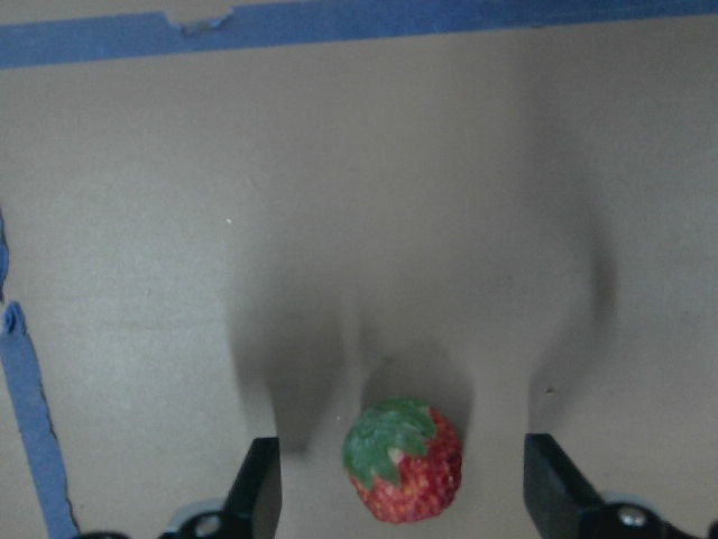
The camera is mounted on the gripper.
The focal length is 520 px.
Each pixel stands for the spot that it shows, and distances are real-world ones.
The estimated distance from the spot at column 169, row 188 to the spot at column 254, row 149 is 2.4cm.
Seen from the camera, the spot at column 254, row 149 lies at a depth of 13.6cm.
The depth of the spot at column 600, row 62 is 13.7cm.
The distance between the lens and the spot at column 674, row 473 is 16.9cm.
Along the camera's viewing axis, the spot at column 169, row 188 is 13.6cm out.
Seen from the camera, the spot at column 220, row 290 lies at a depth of 14.4cm.
